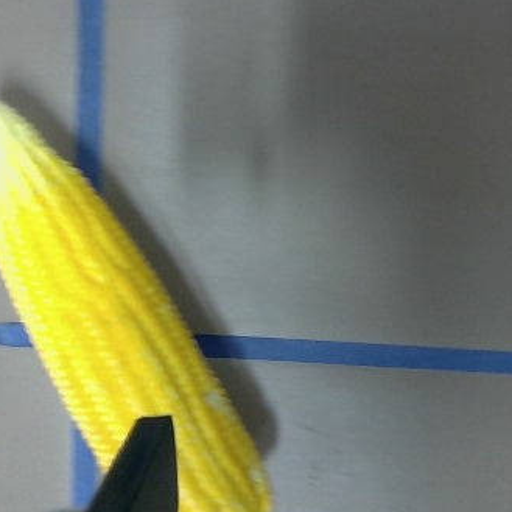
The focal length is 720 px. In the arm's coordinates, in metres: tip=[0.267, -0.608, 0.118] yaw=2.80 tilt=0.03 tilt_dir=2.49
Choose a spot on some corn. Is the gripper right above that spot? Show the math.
Corn: at (111, 322)
Spot straight below the gripper: (360, 280)
Error right in the image ≈ -0.090 m
Error up in the image ≈ -0.007 m
Image right, in the arm's axes = (cos(yaw), sin(yaw)) = (cos(2.80), sin(2.80)) = (-0.942, 0.335)
Image up, in the arm's axes = (-sin(yaw), cos(yaw)) = (-0.335, -0.942)
Move = error right × image right + error up × image up = -0.090 × (-0.942, 0.335) + (-0.007) × (-0.335, -0.942) = (0.087, -0.024) m
Goal = tip + move = (0.267, -0.608) + (0.087, -0.024) = (0.354, -0.632) m
Length of the move = √(0.087² + (-0.024)²) = 0.090 m
Lined up (within 0.02 m)? 0.090 ≥ 0.02, so no
